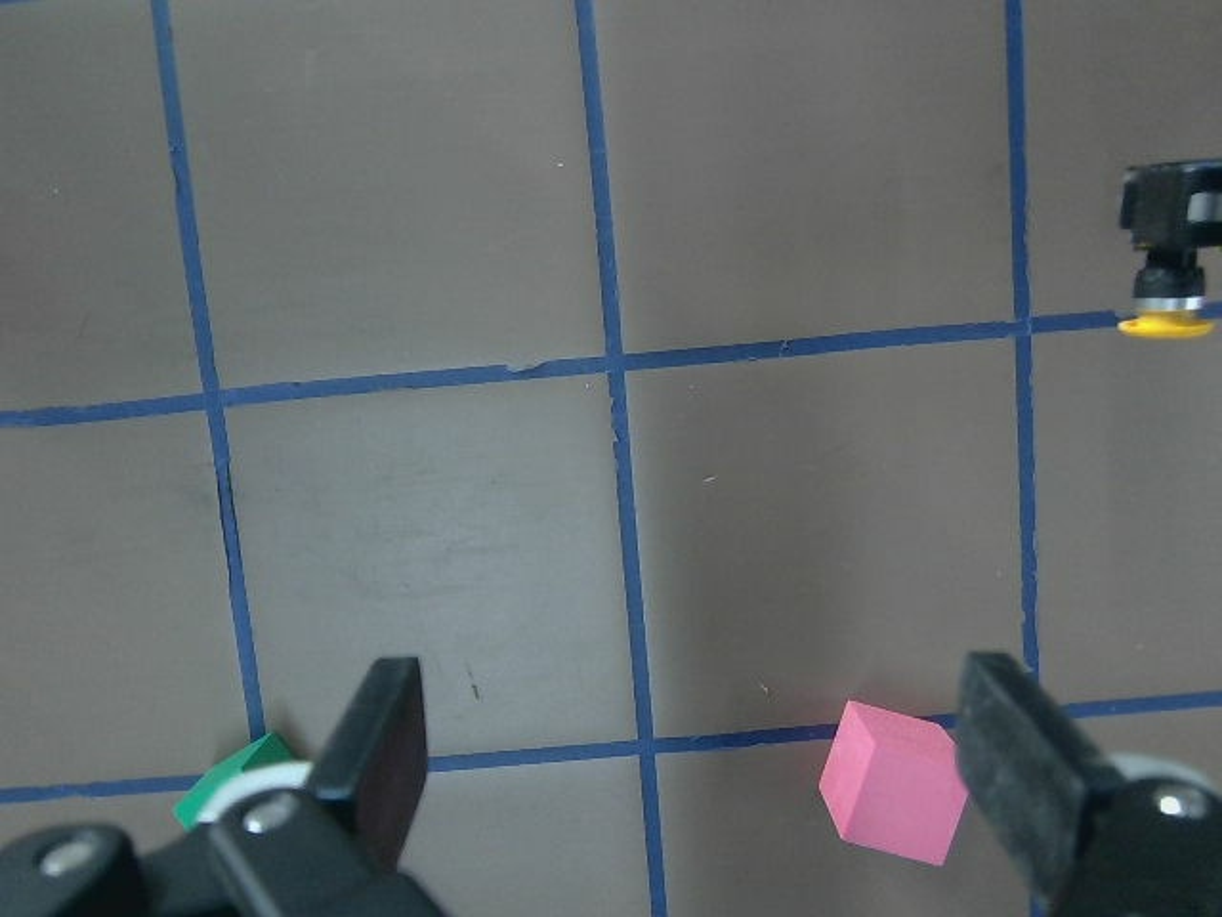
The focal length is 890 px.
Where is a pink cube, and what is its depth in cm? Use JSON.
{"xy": [892, 791], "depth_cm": 48.4}
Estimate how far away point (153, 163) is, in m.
0.508
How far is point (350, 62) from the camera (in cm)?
50.1
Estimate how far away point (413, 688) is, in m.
0.136
